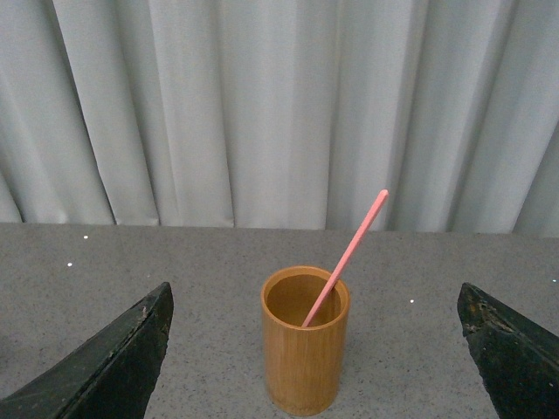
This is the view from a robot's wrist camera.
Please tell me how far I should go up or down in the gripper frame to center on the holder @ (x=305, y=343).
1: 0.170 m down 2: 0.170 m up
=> 1
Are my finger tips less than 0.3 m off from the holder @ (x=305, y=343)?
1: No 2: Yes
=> 2
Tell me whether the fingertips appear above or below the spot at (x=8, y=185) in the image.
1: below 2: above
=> 1
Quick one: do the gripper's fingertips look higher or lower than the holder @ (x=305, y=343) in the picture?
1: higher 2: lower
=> 1
